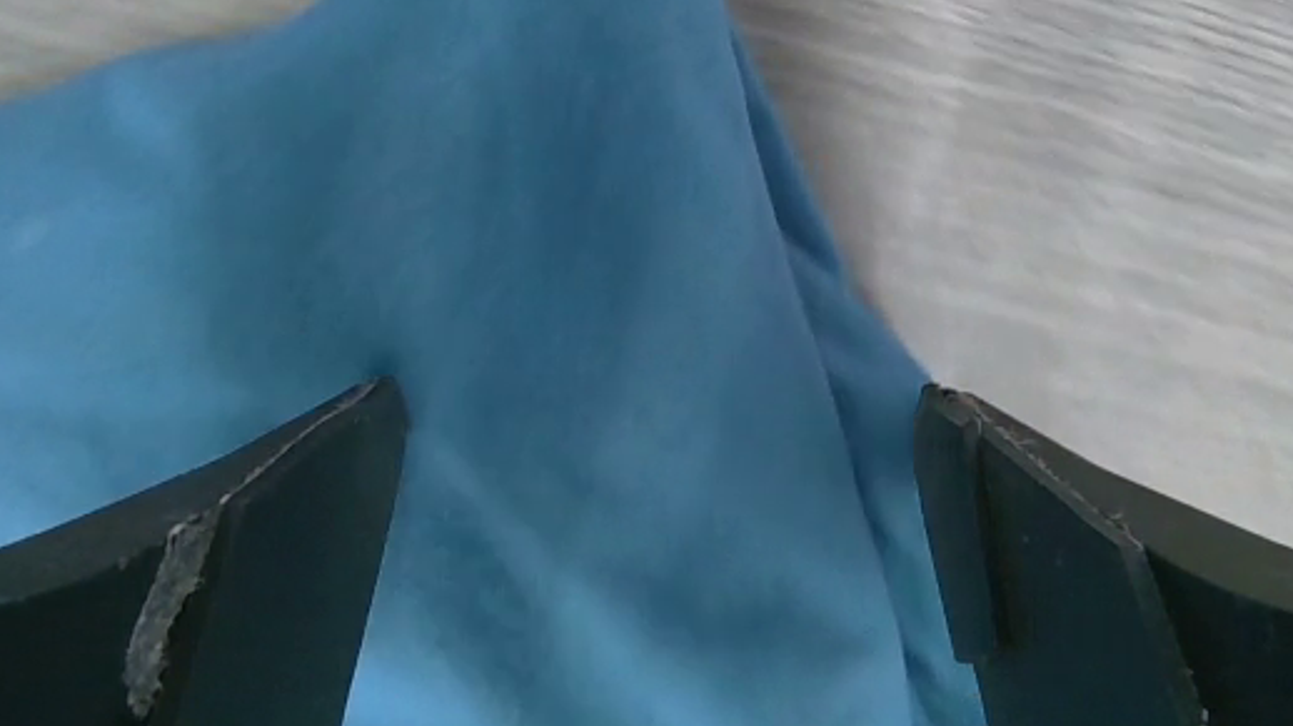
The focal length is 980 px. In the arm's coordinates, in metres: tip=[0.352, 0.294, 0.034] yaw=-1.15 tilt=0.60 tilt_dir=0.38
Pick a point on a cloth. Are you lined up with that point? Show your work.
Cloth: pixel (500, 180)
Going straight down, the gripper lands at: (659, 410)
Gap right in the picture ≈ -0.023 m
Gap up in the picture ≈ 0.034 m
Picture right, in the arm's axes = (cos(yaw), sin(yaw)) = (cos(-1.15), sin(-1.15)) = (0.408, -0.913)
Picture up, in the arm's axes = (-sin(yaw), cos(yaw)) = (0.913, 0.408)
Move = gap right × picture right + gap up × picture up = -0.023 × (0.408, -0.913) + 0.034 × (0.913, 0.408) = (0.022, 0.035) m
Target = tip + move = (0.352, 0.294) + (0.022, 0.035) = (0.374, 0.329) m
Distance to move = √(0.022² + 0.035²) = 0.041 m
Lined up (within 0.02 m)? 0.041 ≥ 0.02, so no
